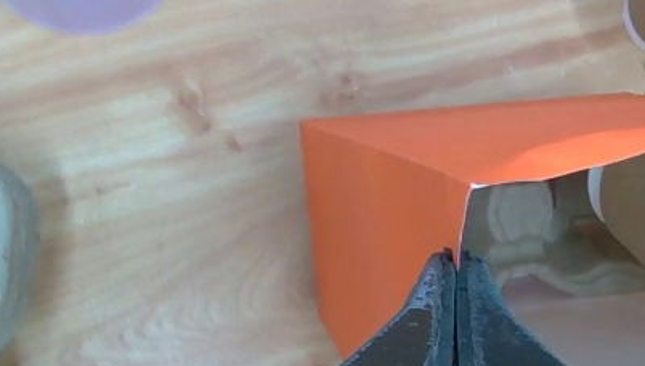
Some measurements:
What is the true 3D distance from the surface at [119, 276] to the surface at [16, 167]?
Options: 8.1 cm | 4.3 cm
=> 8.1 cm
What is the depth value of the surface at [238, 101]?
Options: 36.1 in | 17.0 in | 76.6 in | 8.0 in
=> 17.0 in
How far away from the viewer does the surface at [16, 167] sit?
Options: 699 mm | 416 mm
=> 416 mm
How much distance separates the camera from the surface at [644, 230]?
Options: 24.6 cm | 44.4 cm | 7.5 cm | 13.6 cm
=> 24.6 cm
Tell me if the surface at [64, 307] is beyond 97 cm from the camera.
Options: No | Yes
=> No
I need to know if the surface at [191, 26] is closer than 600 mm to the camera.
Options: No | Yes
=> Yes
